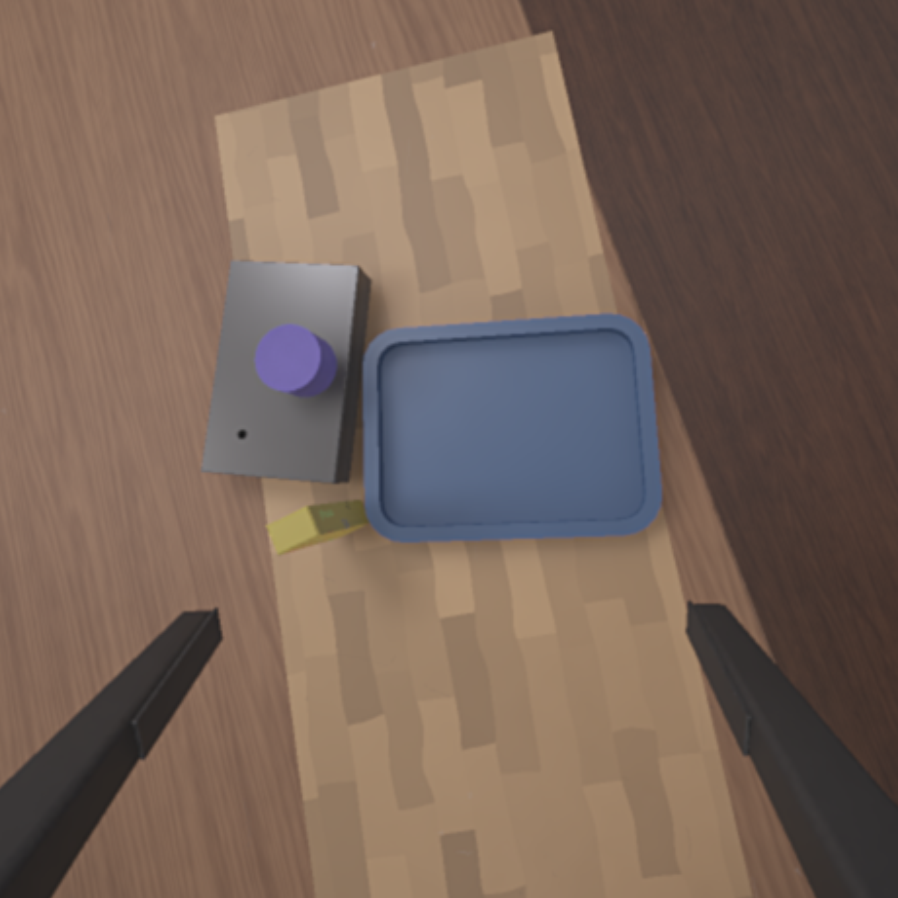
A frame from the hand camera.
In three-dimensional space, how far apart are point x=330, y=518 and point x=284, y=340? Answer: 8.8 centimeters
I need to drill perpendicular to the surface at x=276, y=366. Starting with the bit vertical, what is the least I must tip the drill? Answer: 0°
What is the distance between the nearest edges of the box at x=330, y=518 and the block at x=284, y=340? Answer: 1.0 centimeters
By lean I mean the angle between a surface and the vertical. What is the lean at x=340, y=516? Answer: 0°
